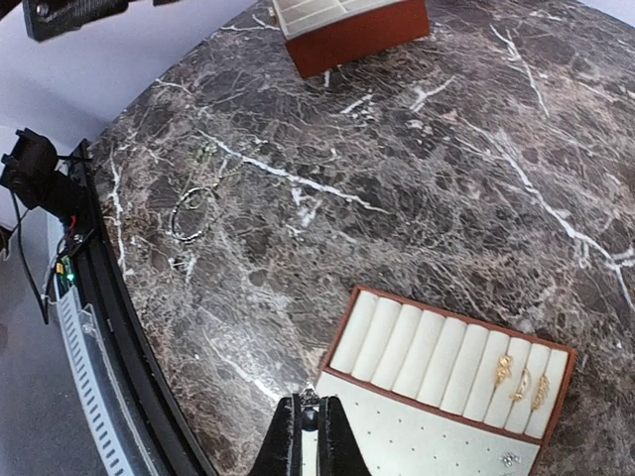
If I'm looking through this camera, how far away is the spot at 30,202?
0.362 m
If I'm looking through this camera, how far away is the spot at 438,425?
0.169 m
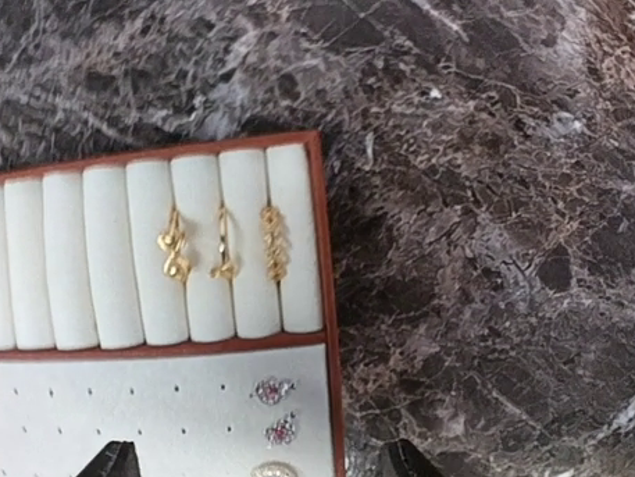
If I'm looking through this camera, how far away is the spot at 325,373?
0.137 m
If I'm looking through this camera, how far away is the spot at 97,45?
0.155 m
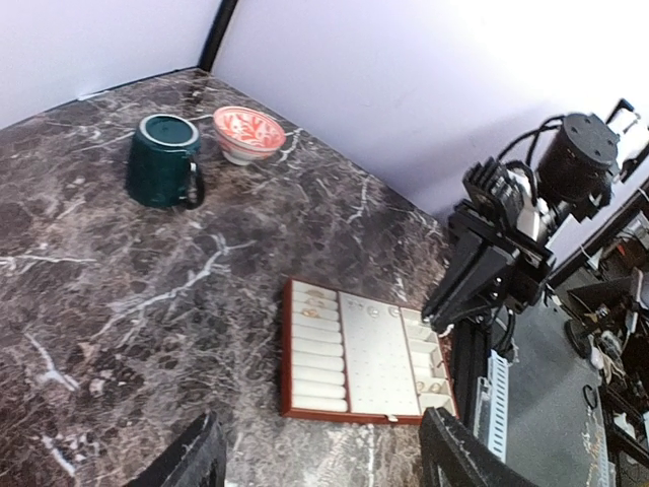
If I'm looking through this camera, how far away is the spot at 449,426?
0.075 m
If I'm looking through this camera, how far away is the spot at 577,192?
0.234 m
